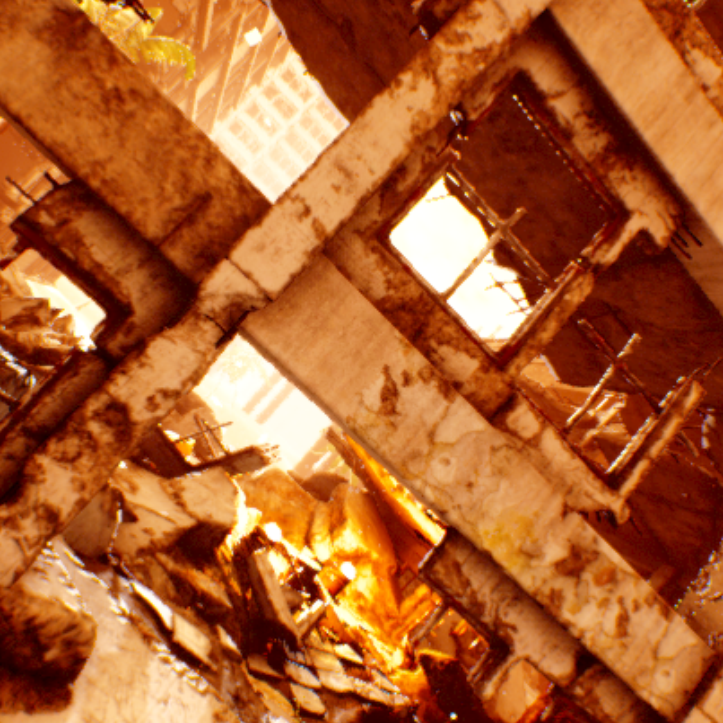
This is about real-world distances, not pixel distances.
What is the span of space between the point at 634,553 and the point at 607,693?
922 cm

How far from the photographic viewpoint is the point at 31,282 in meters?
36.6

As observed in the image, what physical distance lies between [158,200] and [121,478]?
5.85 m

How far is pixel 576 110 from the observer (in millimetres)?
4228

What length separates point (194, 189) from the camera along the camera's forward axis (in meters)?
3.27

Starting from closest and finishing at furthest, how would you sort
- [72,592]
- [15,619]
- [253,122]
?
1. [15,619]
2. [72,592]
3. [253,122]

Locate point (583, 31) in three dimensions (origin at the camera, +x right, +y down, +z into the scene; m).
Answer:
(1.54, -2.31, 4.08)

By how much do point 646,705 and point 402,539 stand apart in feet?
45.9

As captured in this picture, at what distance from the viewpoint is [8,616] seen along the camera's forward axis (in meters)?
3.00

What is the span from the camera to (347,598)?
1525 centimetres

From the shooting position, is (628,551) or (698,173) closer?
(698,173)

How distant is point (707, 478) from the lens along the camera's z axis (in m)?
9.51

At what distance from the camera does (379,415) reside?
3.75 metres

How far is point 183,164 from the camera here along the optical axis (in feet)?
10.6

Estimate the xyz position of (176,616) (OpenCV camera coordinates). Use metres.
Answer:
(-1.84, 2.51, 5.59)

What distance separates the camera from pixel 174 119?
321 cm

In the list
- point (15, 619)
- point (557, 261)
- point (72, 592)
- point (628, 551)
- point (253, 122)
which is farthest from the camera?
point (253, 122)

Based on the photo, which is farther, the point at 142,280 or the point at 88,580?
the point at 88,580

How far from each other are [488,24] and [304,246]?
6.30 feet

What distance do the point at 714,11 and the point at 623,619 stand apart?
21.1 ft

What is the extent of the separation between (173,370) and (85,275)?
76cm

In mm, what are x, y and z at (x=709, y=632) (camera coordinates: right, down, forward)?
(2929, 2292, 5026)
